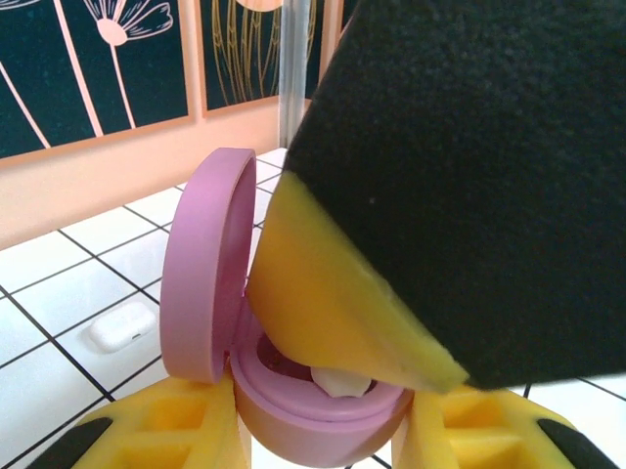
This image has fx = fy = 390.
Operator: Depth check: is the spot at pixel (308, 337) in front of the spot at pixel (607, 312) from the camera's point of view?
Robot: no
Operator: Depth check: is the spot at pixel (272, 435) in front of the spot at pixel (120, 391) from the camera's point of view?
Robot: yes
Operator: Depth check: is the purple round hinged plastic case at pixel (303, 414) in front of the spot at pixel (75, 55) from the camera's point of view?
Robot: yes
Operator: Quick check: how far is the purple round hinged plastic case at pixel (303, 414) from the round purple hinged charging case at pixel (201, 264) in millimetres?
Robot: About 32 millimeters apart.
Operator: i need the depth for the spot at pixel (314, 387)
(Unit: millimetres)
Robot: That's 70 millimeters.
Operator: I'd like to know the distance between the spot at pixel (314, 387) and the spot at pixel (308, 337). (Unit: millimetres)
Robot: Best guess: 17 millimeters.
